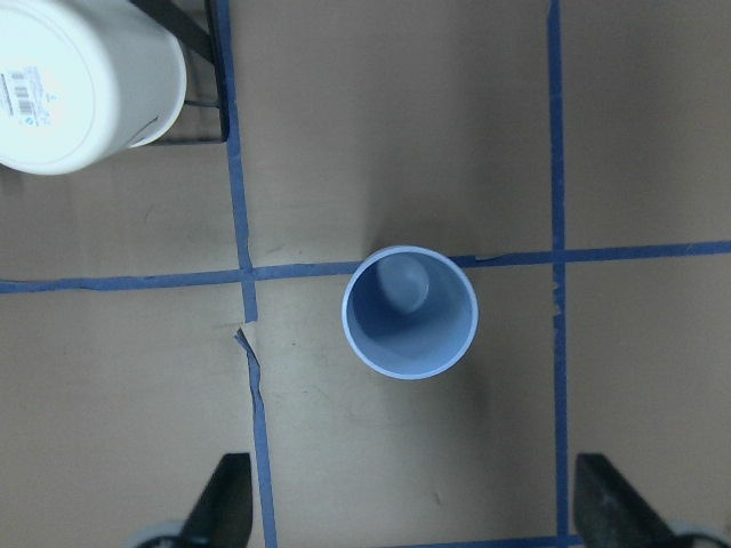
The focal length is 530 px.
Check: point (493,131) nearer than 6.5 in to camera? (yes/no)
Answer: No
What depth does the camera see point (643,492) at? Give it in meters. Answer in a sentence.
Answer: From the lens, point (643,492) is about 0.405 m away.
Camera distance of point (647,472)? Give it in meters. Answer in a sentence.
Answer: The camera sees point (647,472) at a depth of 0.402 m.
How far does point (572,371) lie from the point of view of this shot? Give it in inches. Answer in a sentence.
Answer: The distance between the lens and point (572,371) is 15.4 in.
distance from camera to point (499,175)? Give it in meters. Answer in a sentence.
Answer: In camera coordinates, point (499,175) has a depth of 0.370 m.
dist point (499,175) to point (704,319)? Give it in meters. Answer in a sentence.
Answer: The distance of point (499,175) from point (704,319) is about 0.186 m.
